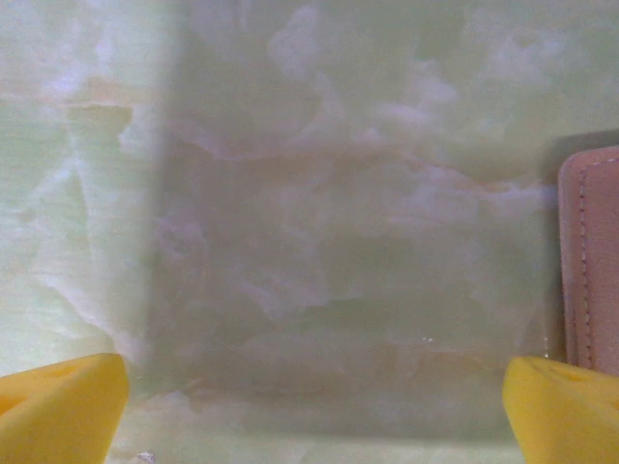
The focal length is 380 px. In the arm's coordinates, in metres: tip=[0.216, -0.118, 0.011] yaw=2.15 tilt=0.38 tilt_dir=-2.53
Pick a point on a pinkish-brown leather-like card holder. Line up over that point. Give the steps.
Pinkish-brown leather-like card holder: pixel (590, 174)
Going straight down, the gripper lands at: (313, 349)
Gap right in the picture ≈ 0.064 m
Gap up in the picture ≈ 0.044 m
Picture right, in the arm's axes = (cos(yaw), sin(yaw)) = (cos(2.15), sin(2.15)) = (-0.547, 0.837)
Picture up, in the arm's axes = (-sin(yaw), cos(yaw)) = (-0.837, -0.547)
Move = gap right * picture right + gap up * picture up = 0.064 * (-0.547, 0.837) + 0.044 * (-0.837, -0.547) = (-0.072, 0.029) m
Goal = tip + move = (0.216, -0.118) + (-0.072, 0.029) = (0.144, -0.089) m
Length of the move = sqrt((-0.072)^2 + 0.029^2) = 0.078 m
Lined up before the move (within 0.02 m)? 0.078 >= 0.02, so no
